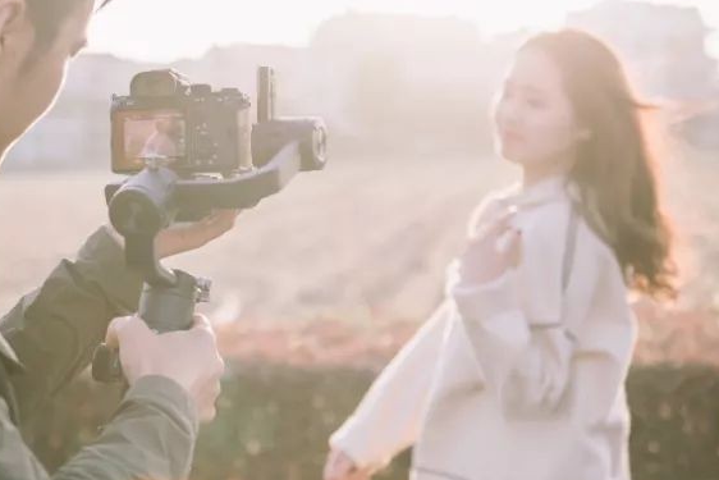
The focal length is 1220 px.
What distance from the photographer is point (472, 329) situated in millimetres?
3035

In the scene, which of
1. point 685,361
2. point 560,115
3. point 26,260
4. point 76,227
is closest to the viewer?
point 560,115

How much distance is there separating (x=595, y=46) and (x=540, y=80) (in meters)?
0.19

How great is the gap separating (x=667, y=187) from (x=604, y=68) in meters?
0.41

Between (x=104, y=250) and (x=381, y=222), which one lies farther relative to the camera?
(x=381, y=222)

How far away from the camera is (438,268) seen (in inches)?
842

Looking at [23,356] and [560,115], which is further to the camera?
[560,115]

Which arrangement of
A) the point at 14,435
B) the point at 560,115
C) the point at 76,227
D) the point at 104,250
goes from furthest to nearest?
the point at 76,227
the point at 560,115
the point at 104,250
the point at 14,435

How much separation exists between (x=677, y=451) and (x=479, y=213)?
2212 millimetres

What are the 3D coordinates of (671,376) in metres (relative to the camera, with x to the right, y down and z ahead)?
(1.28, 0.56, 5.10)

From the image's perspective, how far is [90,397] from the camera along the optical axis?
523 cm

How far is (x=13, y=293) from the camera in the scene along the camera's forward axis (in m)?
19.1

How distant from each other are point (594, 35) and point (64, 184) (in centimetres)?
3504

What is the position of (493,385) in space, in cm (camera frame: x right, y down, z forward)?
(33, 36, 302)

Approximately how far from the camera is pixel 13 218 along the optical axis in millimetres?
29520

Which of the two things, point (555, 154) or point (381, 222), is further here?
point (381, 222)

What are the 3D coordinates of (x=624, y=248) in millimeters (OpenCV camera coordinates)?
(706, 23, 3281)

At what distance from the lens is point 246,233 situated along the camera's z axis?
2944cm

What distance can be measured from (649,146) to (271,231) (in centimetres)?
2692

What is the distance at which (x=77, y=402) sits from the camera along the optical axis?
5228 millimetres

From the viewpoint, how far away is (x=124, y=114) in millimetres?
1890

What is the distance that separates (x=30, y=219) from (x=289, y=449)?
25.6 m

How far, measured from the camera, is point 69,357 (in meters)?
1.94
